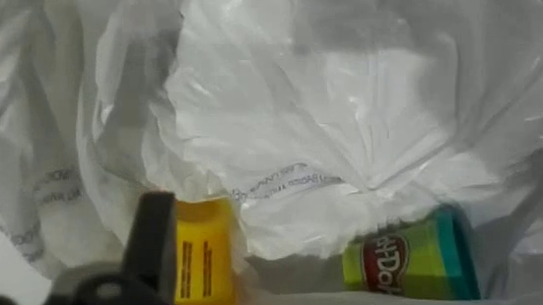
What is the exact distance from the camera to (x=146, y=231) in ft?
0.445

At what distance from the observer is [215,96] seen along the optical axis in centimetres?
30.9

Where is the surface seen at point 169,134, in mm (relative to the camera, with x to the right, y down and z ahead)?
(-45, -8, 316)

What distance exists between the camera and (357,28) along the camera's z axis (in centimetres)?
29.4

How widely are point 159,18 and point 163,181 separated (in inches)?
3.04

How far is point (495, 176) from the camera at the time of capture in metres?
0.329

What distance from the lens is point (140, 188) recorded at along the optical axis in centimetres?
32.1

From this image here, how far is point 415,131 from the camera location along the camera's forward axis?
31.5 centimetres

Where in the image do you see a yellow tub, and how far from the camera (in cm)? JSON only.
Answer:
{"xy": [205, 263], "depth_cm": 32.5}

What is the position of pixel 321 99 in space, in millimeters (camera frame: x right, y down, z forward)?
(21, -23, 310)

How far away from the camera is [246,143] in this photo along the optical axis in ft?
1.050

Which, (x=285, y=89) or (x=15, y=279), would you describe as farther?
(x=15, y=279)

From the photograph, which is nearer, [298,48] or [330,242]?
[298,48]

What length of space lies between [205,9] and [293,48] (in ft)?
0.131

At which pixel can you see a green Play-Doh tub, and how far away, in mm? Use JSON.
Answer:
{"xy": [415, 258], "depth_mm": 337}

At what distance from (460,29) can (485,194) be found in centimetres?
8.2

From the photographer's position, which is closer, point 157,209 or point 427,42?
point 157,209

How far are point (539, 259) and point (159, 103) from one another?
0.180 metres

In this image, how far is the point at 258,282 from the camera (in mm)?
361
